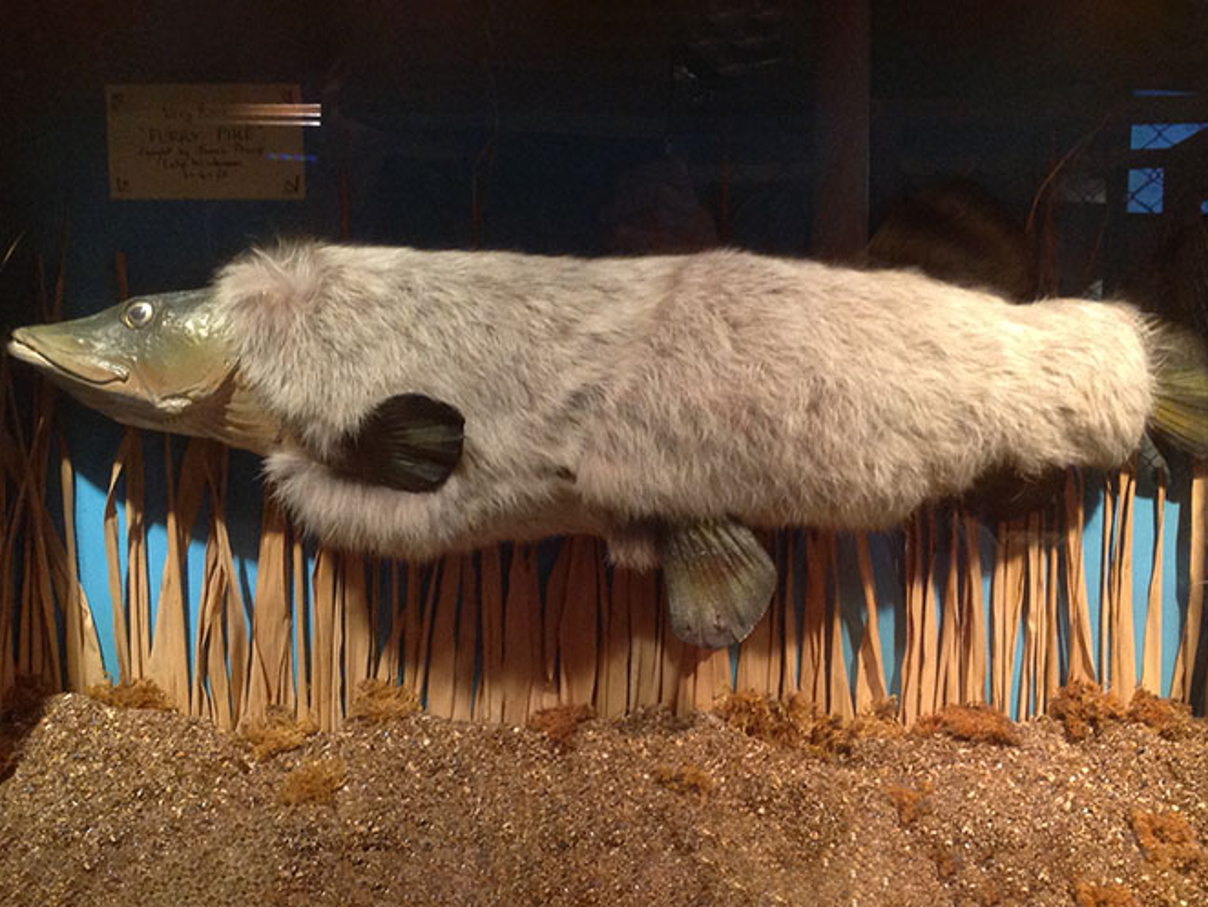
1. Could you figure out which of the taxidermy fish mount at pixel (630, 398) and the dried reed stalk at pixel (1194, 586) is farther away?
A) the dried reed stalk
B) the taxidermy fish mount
A
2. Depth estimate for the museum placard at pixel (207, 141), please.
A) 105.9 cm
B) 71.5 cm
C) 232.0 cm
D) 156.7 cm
B
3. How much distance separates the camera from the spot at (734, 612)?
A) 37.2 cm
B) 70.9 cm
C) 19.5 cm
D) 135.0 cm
B
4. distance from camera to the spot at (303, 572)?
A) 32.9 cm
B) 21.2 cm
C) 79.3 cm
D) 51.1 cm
C
